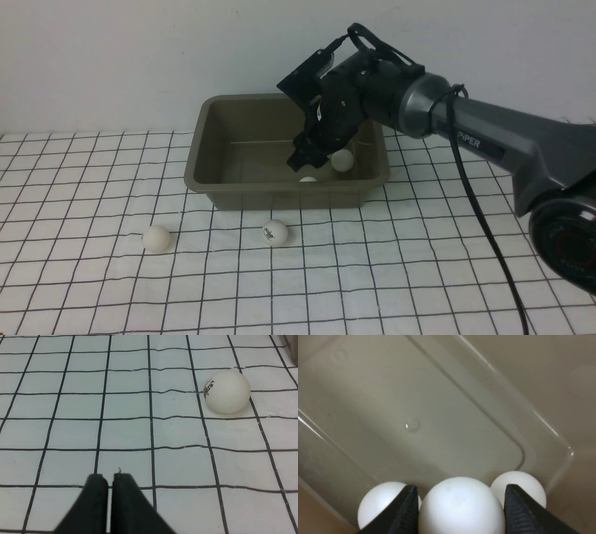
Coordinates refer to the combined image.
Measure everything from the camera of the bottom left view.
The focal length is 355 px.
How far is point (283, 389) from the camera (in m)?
0.351
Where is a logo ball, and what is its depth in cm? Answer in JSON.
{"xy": [226, 391], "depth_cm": 31.3}
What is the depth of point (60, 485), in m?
0.287
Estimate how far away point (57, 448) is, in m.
0.315
